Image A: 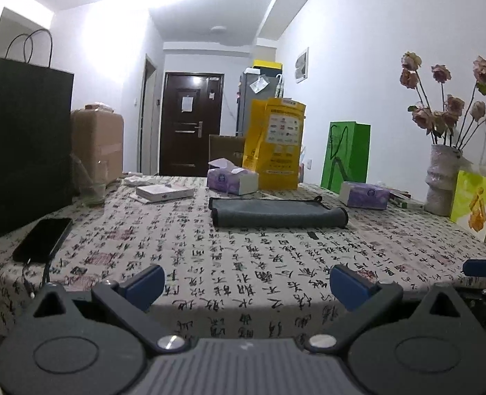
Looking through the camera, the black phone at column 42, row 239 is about 32 cm away.
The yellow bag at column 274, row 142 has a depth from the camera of 80 cm.
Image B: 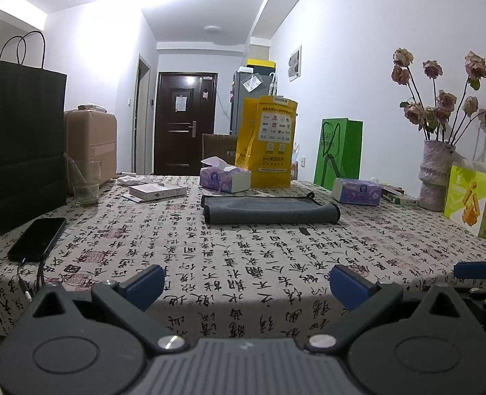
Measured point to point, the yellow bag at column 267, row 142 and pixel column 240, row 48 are 439 cm apart.
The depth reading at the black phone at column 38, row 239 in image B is 31 cm.
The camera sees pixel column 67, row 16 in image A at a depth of 216 cm.
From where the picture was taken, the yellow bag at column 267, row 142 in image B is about 81 cm away.
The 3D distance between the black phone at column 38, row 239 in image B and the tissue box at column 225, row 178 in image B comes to 52 cm.
